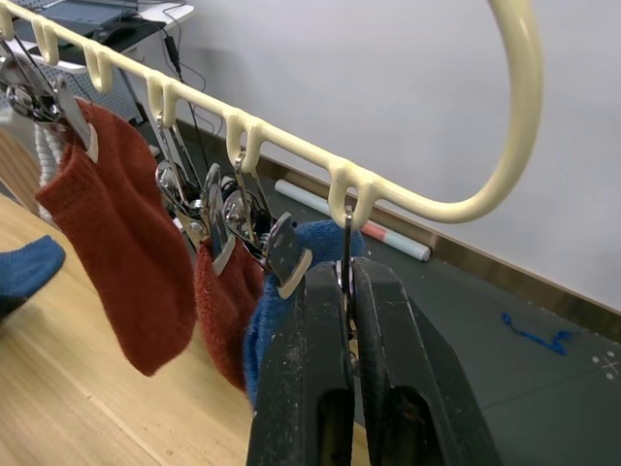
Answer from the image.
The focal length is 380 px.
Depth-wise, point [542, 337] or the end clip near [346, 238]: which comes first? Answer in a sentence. Of point [542, 337] and the end clip near [346, 238], the one in front from the camera's view is the end clip near [346, 238].
